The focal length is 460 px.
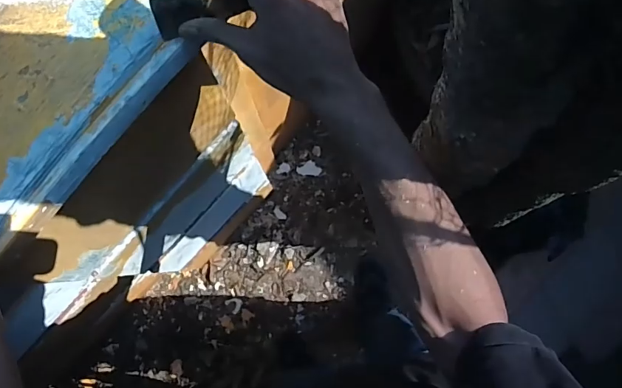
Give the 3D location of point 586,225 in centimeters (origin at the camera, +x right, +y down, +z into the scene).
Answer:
(88.8, 8.7, 124.2)

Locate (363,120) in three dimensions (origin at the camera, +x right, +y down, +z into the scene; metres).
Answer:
(0.040, -0.052, 0.329)

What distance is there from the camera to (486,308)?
33.4 centimetres

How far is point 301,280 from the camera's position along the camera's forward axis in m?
1.43

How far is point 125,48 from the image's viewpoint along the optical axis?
33.4 centimetres

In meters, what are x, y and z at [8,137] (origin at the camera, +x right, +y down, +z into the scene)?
(-0.240, -0.048, 0.306)

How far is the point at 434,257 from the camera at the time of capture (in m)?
0.34

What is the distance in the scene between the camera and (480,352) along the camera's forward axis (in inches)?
12.42

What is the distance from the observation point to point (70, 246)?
54.4 cm

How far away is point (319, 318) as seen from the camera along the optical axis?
1.42 meters

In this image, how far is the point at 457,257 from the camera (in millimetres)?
338

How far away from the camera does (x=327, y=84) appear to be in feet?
1.06

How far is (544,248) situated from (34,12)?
138.4 cm
